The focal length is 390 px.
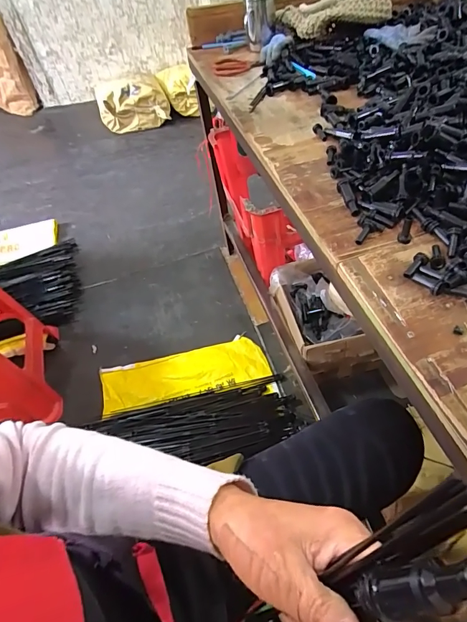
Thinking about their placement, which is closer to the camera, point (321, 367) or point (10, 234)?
point (321, 367)

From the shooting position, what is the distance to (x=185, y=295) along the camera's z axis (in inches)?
57.23

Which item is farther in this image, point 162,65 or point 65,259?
point 162,65

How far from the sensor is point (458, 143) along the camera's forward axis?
503 mm

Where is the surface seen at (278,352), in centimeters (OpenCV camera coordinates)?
(15.1, 13.3, 128.7)

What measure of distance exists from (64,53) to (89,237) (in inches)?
53.91

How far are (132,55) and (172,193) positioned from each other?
1.213 m

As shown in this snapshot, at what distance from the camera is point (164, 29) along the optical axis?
2228mm

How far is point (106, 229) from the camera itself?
1.734 metres

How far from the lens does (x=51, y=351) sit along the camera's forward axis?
1379 mm

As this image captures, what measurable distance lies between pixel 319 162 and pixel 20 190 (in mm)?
1741

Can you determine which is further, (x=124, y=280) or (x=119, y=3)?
(x=119, y=3)

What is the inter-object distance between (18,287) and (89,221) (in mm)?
442

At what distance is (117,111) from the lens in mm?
2122

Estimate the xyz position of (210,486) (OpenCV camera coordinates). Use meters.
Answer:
(-0.015, 0.122, 0.283)

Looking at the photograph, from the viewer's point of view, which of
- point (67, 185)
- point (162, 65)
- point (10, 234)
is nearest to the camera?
point (10, 234)

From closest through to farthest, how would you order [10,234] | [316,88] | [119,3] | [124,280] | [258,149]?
[258,149]
[316,88]
[124,280]
[10,234]
[119,3]

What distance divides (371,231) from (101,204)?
1610 millimetres

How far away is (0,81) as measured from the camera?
226.5cm

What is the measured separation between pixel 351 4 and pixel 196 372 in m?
1.054

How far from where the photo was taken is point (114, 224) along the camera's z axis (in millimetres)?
1766

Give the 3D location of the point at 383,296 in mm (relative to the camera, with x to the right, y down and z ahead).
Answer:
(180, -19, 448)

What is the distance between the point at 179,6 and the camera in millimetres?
2168
